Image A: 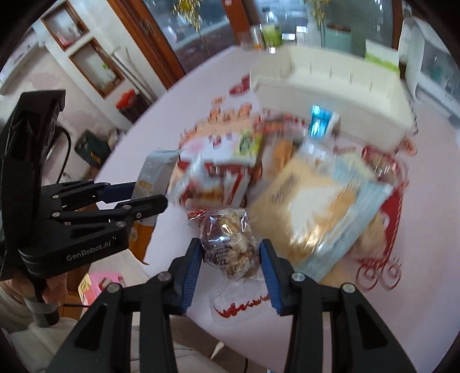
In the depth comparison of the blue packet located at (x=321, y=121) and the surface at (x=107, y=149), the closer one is the blue packet located at (x=321, y=121).
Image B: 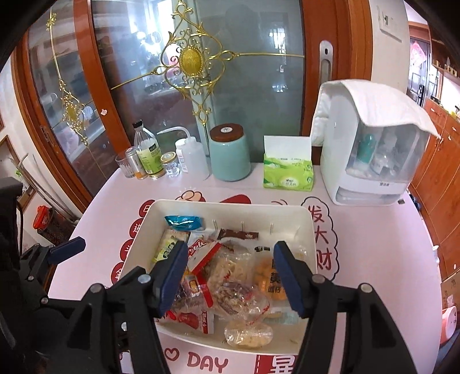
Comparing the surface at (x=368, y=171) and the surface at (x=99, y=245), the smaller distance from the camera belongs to the surface at (x=368, y=171).
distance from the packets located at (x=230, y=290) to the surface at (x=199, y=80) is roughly forty-eight centimetres
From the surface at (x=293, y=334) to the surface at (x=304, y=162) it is thirty-eight centimetres.
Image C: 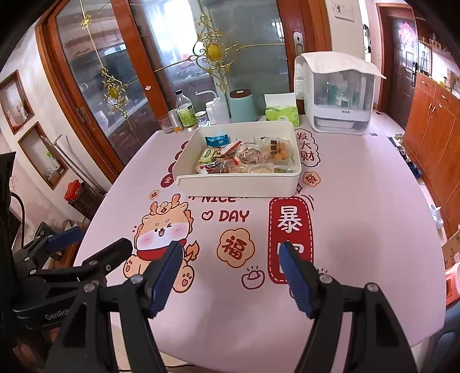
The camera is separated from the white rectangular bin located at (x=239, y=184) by thirty-nine centimetres.
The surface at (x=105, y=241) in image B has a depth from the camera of thirty-nine centimetres.
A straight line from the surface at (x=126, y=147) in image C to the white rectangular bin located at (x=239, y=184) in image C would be one hundred nine centimetres long.
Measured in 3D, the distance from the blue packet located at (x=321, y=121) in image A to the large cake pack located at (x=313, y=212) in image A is seventeen centimetres.
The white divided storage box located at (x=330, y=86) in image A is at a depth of thirty-two centimetres.
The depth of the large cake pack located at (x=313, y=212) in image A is seventeen centimetres.
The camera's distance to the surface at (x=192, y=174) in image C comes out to fifty-two centimetres.
